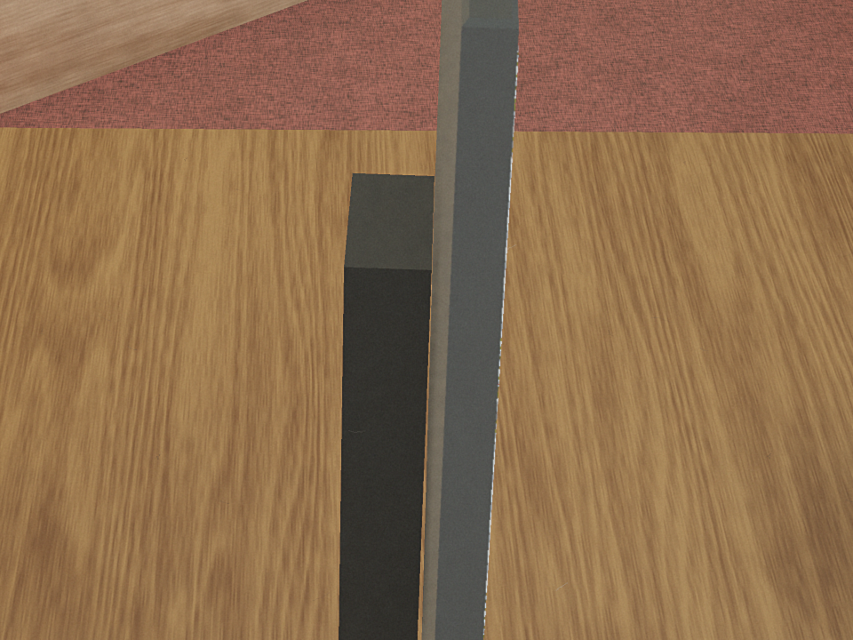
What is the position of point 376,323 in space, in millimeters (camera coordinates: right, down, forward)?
(-14, 1, 661)

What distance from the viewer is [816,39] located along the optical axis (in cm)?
353.4

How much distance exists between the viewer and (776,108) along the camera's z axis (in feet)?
10.941

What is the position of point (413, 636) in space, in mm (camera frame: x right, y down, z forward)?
(-4, 100, 724)

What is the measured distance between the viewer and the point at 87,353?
1.113 meters

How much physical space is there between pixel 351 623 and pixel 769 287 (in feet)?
1.695

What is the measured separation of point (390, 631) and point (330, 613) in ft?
0.768

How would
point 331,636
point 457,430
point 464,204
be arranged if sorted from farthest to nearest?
1. point 331,636
2. point 457,430
3. point 464,204

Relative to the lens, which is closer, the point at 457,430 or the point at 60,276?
the point at 457,430

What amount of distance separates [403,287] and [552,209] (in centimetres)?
59.8

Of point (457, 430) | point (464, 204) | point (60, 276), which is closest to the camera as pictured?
point (464, 204)

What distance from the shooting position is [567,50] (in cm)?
347.4

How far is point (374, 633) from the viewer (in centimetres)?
72.4

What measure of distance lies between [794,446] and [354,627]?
39.6cm

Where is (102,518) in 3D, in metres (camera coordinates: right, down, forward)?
(-0.142, 0.087, 1.004)

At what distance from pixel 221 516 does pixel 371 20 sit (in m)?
2.591

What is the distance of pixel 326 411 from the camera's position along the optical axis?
1.078m

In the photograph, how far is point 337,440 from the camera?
105.9 cm

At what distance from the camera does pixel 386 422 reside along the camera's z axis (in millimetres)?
680

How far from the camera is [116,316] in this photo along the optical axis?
1142 millimetres

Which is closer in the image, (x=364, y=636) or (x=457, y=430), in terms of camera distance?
(x=457, y=430)

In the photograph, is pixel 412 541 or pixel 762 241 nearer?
pixel 412 541

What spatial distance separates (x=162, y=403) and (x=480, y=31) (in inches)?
30.57
